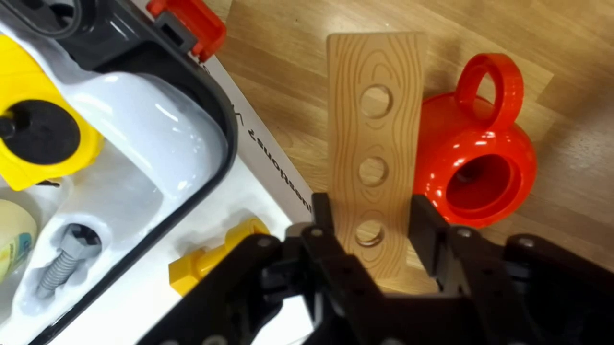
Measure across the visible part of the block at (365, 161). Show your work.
Actual size ≈ 3.9 cm
Edges: (329, 161), (415, 161)
Size in pixels = 415 − 329 = 86 px
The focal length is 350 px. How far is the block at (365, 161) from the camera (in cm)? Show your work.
Distance from the camera = focal length × actual size / size in pixels = 350 × 3.9 / 86 = 15.9 cm
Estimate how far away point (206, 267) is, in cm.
22.8
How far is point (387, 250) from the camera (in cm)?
17.5
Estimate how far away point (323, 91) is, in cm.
31.0
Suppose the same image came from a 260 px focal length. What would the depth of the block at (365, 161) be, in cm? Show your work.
Distance from the camera = focal length × actual size / size in pixels = 260 × 3.9 / 86 = 11.8 cm
